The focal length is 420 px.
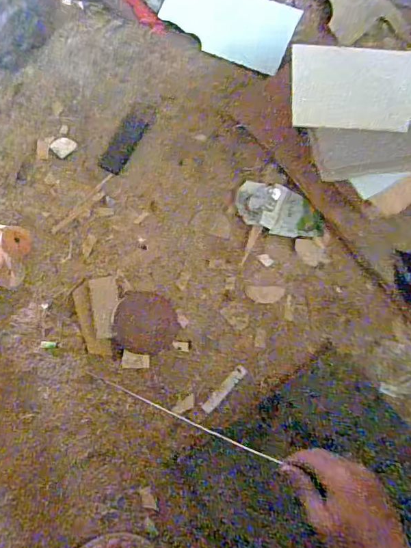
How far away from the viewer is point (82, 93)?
2.411ft

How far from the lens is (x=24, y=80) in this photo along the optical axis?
738 millimetres

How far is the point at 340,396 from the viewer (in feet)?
2.023

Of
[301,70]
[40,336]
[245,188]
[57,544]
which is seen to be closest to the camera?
[57,544]

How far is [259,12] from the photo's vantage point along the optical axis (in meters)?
0.779

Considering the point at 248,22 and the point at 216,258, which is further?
the point at 248,22

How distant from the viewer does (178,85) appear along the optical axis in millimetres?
749

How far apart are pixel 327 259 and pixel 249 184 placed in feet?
0.547

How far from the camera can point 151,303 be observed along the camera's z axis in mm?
632

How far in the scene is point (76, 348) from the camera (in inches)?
24.00

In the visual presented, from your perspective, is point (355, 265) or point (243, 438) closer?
point (243, 438)

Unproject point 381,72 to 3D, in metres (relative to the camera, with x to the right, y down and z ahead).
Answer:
(0.264, -0.313, 0.691)

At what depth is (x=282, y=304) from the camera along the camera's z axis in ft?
2.136

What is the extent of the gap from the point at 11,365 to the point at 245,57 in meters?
0.662

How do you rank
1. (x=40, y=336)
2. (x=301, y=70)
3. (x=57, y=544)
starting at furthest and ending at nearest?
(x=301, y=70) → (x=40, y=336) → (x=57, y=544)

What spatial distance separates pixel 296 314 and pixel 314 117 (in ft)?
1.054

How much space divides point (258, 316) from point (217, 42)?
0.508 meters

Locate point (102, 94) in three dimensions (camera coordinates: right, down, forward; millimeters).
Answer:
(-190, -326, 736)

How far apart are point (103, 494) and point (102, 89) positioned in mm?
666

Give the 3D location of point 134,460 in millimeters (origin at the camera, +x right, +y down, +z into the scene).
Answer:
(-103, 261, 574)

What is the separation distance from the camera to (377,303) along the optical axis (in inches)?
26.41

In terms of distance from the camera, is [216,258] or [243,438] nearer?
[243,438]

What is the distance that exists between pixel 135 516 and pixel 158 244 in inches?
15.28
